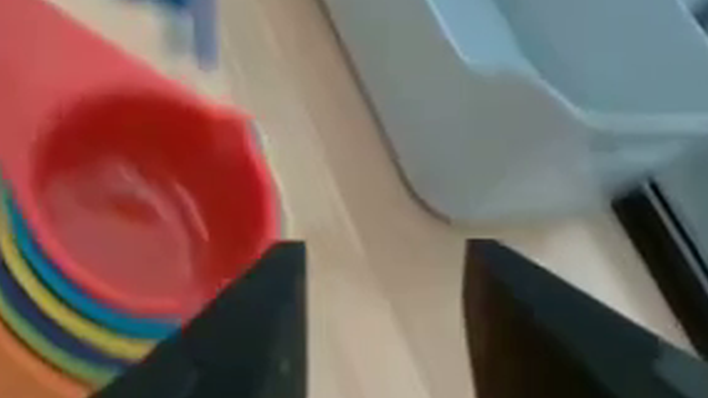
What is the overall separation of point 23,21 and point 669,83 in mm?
286

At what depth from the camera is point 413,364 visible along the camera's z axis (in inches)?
11.09

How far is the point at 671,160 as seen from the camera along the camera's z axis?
0.341 meters

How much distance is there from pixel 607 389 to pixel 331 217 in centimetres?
23.2

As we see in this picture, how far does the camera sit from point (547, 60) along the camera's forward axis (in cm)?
41.6

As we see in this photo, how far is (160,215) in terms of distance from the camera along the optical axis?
0.197m

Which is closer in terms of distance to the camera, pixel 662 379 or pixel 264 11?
pixel 662 379

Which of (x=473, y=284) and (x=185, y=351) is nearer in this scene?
(x=185, y=351)

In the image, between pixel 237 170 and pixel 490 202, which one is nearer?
pixel 237 170

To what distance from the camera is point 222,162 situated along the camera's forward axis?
0.652 feet

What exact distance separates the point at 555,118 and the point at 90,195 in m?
0.159

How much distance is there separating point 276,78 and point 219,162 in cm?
12.9

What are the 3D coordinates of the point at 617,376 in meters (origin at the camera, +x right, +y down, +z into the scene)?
(0.022, 0.015, 0.070)

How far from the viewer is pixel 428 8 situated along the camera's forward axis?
0.300 m

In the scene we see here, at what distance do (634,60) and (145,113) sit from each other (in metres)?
0.264

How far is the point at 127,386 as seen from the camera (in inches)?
2.60

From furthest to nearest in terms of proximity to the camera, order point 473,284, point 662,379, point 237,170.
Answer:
1. point 237,170
2. point 473,284
3. point 662,379

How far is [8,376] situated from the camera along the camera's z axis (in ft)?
0.543

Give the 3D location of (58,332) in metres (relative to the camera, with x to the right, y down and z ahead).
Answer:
(-0.059, 0.026, 0.158)

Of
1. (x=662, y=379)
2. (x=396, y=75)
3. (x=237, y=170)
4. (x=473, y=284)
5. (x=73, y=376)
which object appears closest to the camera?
(x=662, y=379)

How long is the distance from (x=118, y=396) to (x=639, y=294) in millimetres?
344

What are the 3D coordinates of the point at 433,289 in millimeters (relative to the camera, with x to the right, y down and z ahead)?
(29, 33, 307)

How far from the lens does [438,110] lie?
0.304 metres
